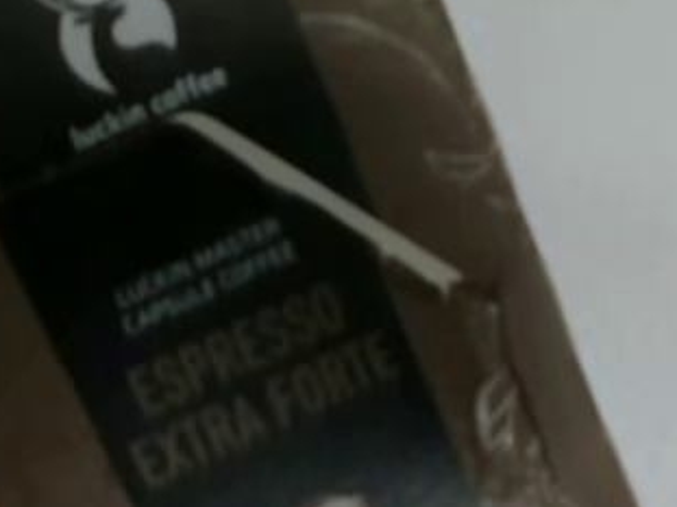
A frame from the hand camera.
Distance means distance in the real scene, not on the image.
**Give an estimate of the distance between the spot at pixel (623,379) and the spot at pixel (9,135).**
~8.1 cm

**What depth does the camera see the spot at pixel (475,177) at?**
14.9 cm.

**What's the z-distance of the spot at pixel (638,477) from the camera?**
Roughly 17.1 cm from the viewpoint.

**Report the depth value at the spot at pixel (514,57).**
Roughly 16.1 cm.

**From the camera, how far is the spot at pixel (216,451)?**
The spot at pixel (216,451) sits about 14.7 cm away.

